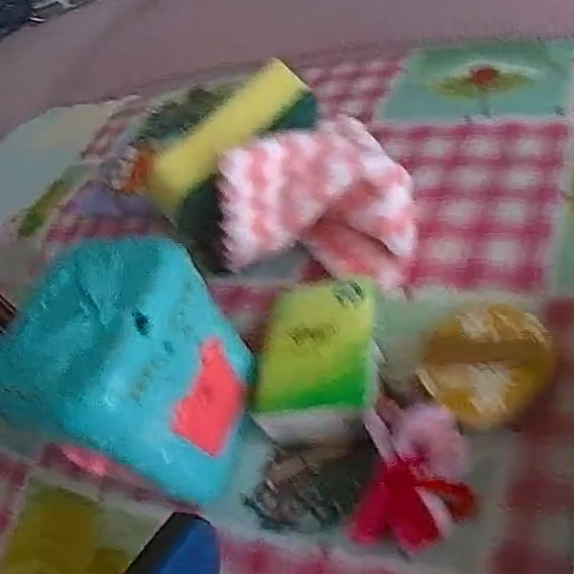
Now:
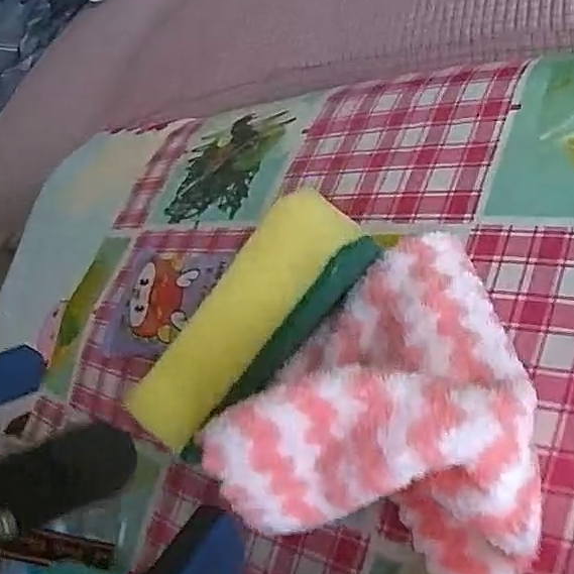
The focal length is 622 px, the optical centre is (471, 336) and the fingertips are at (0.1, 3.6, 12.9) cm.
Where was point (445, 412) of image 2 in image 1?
[364, 151]
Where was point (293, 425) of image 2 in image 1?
[275, 152]
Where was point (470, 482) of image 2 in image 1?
[374, 194]
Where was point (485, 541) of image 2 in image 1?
[378, 245]
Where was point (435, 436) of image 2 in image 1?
[358, 159]
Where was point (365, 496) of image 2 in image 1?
[309, 209]
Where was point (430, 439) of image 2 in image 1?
[356, 159]
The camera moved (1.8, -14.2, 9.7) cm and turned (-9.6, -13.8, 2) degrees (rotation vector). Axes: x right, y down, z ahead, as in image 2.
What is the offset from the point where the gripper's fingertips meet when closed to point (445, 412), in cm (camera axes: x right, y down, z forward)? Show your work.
Match in image 1: (364, 151)
Lens distortion: small
Corrected for the turn = (364, 151) rotated by (9.6, 13.8, -2) degrees = (505, 35)
Shift in y = 35 − 412 = -377 px
Pixels from centre = 35 − 336 = -301 px
Depth = (focal length × move down − pixels from centre × move ahead) ÷ shift = (622 × (-14.2) − (-301) × 9.7) ÷ (-377) = (-8832.4 − (-2919.7)) ÷ (-377) = -5912.7 ÷ (-377) = 15.7 cm
Right of the camera = (x − centre x) × depth ÷ focal length = (445 − 471) × 15.7 ÷ 622 = -0.7 cm
Down from the camera = (y − centre y) × depth ÷ focal length = (412 − 336) × 15.7 ÷ 622 = 1.9 cm
Offset = (right, down, depth) − fingertips = (-0.7, 1.9, 15.7) − (0.1, 3.6, 12.9) = (-0.8, -1.7, 2.8) cm
Would closing now pinch that exact spot? no
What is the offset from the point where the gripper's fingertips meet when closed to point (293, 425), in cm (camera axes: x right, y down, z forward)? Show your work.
Match in image 1: (275, 152)
Lens distortion: noticeable, but triangulation still works here
Corrected for the turn = (275, 152) rotated by (9.6, 13.8, -2) degrees = (416, 48)
Shift in y = 48 − 425 = -377 px
Pixels from centre = 48 − 336 = -288 px
Depth = (focal length × move down − pixels from centre × move ahead) ÷ shift = (622 × (-14.2) − (-288) × 9.7) ÷ (-377) = (-8832.4 − (-2793.6)) ÷ (-377) = -6038.8 ÷ (-377) = 16.0 cm
Right of the camera ≈ -4.8 cm
Down from the camera ≈ 2.4 cm
Offset = (right, down, depth) − fingertips = (-4.8, 2.4, 16.0) − (0.1, 3.6, 12.9) = (-4.9, -1.2, 3.1) cm
Would closing now pinch that exact spot? no
